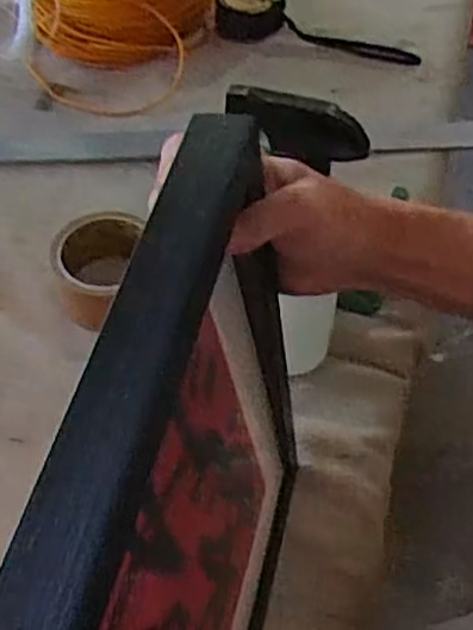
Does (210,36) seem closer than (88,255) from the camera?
No

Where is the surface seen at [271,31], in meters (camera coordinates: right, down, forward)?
(0.041, -0.330, 0.934)

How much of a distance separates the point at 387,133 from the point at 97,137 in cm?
29.7

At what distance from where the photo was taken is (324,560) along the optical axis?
0.54m

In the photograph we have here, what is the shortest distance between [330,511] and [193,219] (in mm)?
292

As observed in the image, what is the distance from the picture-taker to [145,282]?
0.35m

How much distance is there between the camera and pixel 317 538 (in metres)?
0.55

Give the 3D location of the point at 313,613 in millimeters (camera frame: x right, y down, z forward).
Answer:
(52, 202, 507)

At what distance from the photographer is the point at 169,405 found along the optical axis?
354mm

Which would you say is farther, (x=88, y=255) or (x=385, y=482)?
(x=88, y=255)

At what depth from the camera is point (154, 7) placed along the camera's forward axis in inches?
34.28

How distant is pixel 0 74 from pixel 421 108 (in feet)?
1.53

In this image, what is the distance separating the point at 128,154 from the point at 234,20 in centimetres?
25.1

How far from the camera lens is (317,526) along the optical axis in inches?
21.78

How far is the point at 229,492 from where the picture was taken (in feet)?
1.41

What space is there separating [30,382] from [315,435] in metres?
0.23

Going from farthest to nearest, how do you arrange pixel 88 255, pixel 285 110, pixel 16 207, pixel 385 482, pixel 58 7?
pixel 58 7
pixel 16 207
pixel 88 255
pixel 385 482
pixel 285 110

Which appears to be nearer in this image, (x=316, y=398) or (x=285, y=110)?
(x=285, y=110)

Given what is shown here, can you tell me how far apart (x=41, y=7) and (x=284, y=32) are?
0.28 meters

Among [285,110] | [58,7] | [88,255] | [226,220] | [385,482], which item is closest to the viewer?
[226,220]

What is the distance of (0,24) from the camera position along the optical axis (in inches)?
35.22

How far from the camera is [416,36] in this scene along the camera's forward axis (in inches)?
37.24

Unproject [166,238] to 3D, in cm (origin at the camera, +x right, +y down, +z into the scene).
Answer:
(-3.2, -3.4, 35.5)
